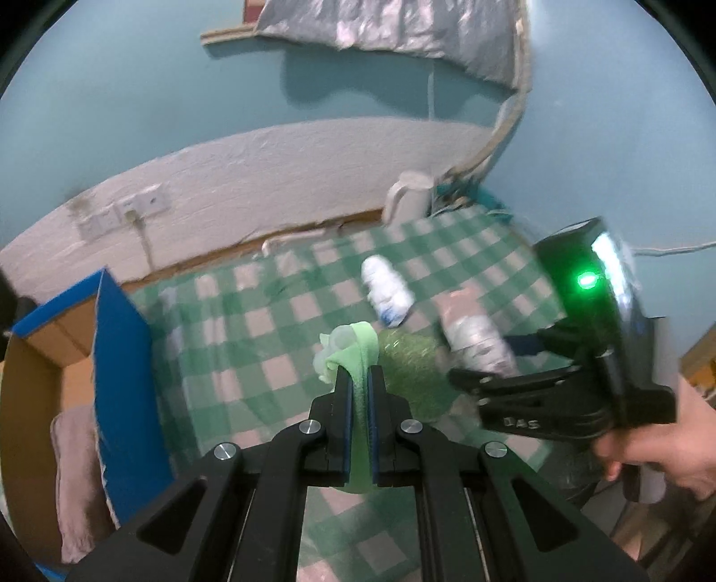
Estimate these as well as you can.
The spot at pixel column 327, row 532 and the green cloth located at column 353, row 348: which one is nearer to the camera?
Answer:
The green cloth located at column 353, row 348
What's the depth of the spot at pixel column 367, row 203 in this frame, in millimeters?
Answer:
Around 1015 mm
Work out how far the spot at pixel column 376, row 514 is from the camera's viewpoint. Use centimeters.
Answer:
Around 19.0 cm
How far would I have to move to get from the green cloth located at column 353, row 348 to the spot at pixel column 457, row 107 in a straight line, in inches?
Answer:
Around 42.7 in
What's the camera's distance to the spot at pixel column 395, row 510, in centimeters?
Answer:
Around 19.2 cm
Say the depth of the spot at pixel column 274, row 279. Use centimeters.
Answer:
Around 34.5 cm
